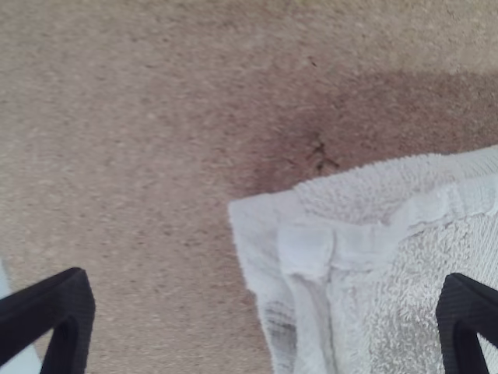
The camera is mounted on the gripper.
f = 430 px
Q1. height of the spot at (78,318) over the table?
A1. 4.1 cm

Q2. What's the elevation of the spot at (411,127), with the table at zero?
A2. 0.0 cm

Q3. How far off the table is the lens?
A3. 12.1 cm

